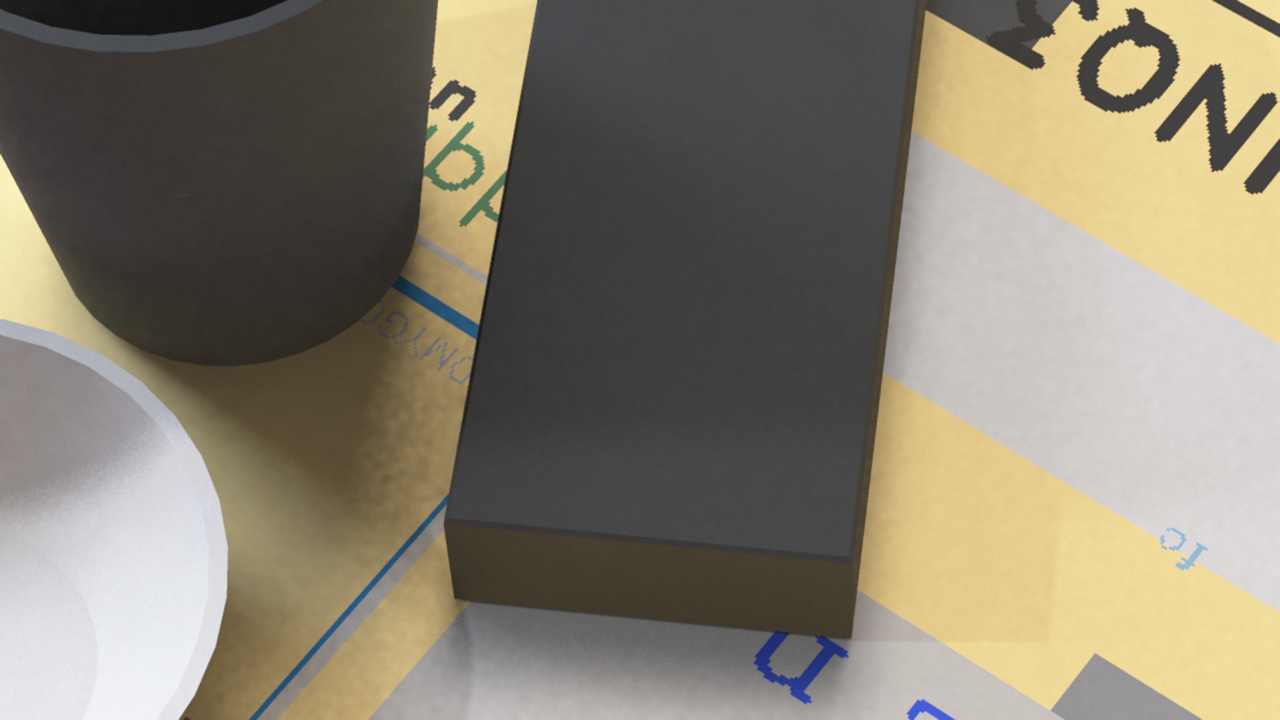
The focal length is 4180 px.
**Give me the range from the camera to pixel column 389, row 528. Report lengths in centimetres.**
Around 69.4 centimetres

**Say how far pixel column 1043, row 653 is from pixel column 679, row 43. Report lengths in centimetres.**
Around 12.2 centimetres

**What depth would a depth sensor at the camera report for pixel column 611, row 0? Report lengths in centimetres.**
Around 71.8 centimetres

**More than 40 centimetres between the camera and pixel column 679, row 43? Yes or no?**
Yes

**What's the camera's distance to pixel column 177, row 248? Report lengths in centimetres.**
Around 67.2 centimetres

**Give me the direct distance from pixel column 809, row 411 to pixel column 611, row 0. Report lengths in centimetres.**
Around 8.9 centimetres

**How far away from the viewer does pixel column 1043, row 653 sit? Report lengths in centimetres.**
Around 67.8 centimetres

